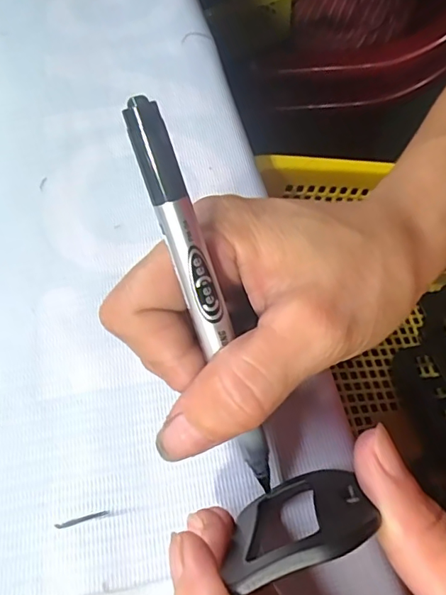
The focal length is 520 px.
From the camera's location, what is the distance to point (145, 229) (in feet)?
0.777

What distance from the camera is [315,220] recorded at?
154mm

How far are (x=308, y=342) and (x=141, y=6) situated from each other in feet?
0.949

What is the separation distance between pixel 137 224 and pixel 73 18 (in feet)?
0.603

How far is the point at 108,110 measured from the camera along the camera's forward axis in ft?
0.885

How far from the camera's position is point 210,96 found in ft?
0.922

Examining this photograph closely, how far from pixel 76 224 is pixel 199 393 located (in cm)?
13.0

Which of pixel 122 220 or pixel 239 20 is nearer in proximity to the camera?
pixel 122 220

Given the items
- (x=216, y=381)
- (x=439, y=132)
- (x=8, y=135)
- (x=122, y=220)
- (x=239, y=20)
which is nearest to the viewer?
(x=216, y=381)

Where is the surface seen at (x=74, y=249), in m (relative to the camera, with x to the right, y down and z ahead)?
(-0.068, -0.023, 0.234)

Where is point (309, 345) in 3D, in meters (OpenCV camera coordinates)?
(0.023, 0.012, 0.140)

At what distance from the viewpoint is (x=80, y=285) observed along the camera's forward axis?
0.222 metres

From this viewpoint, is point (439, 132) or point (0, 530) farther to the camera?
point (439, 132)

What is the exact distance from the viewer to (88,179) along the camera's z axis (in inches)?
9.97

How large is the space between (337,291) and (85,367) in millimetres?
107

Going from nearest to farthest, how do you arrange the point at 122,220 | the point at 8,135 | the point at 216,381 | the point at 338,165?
the point at 216,381
the point at 122,220
the point at 8,135
the point at 338,165

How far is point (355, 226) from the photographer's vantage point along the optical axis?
0.514 ft

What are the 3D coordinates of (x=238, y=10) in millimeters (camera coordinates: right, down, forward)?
(19, -359, 609)

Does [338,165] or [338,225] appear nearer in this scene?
[338,225]

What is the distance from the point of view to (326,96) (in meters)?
0.603

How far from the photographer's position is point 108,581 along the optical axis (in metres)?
0.169

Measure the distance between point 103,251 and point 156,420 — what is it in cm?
8.1

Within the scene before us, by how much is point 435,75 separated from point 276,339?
1.849ft
